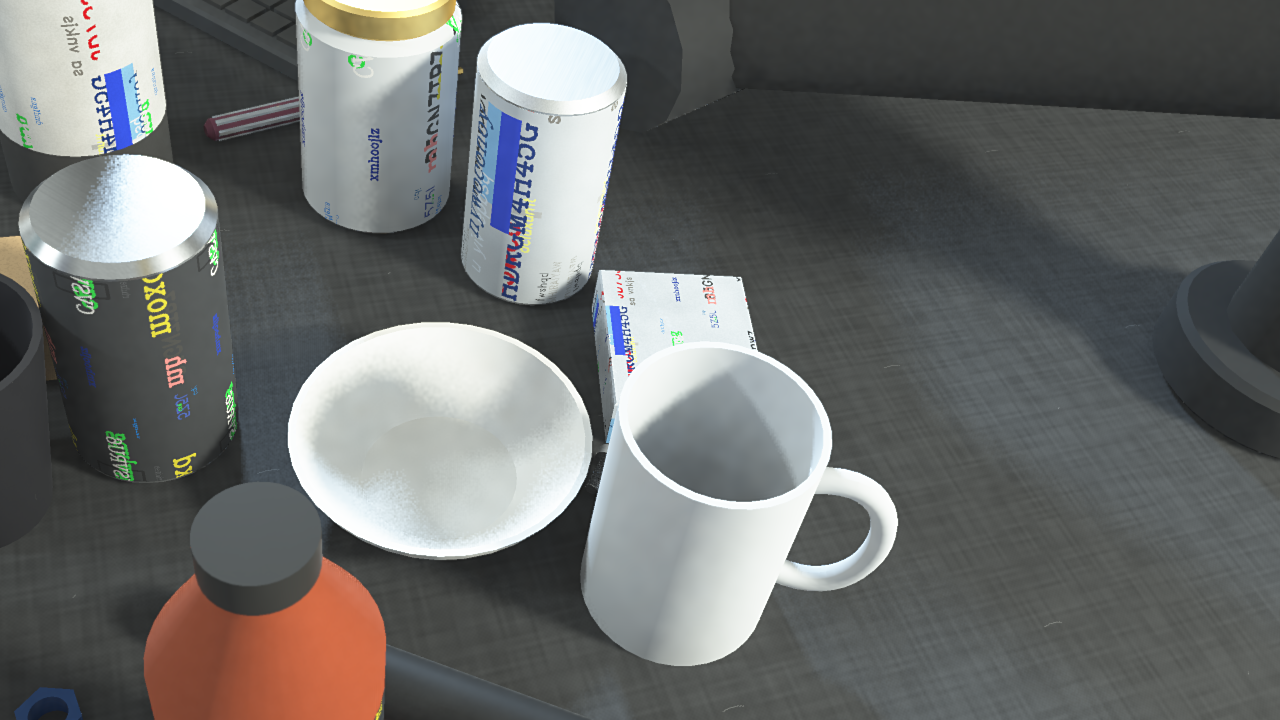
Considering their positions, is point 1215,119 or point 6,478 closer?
point 6,478

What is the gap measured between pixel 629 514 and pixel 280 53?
15.46 inches

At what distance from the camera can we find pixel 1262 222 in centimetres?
77.1

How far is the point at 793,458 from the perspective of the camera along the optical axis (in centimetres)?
48.1

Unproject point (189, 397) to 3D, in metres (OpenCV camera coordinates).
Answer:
(-0.173, 0.014, 0.485)

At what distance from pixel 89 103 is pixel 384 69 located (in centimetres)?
13.3

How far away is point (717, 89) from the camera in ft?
1.977

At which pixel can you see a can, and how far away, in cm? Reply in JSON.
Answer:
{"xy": [539, 161], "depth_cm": 54.9}

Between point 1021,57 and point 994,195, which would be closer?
point 1021,57

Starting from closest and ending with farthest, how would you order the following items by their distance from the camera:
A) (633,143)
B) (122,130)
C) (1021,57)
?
(1021,57) < (122,130) < (633,143)

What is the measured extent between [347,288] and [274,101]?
151 millimetres

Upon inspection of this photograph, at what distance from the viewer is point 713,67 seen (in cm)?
58.5

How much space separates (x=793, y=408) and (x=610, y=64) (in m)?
0.184

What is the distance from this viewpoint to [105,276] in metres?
0.427

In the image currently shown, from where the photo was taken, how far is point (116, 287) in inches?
16.93

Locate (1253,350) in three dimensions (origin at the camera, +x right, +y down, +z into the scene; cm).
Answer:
(30.6, -0.5, 62.8)

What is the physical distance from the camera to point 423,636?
48.7 centimetres

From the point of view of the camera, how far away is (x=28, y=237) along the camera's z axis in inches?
16.99
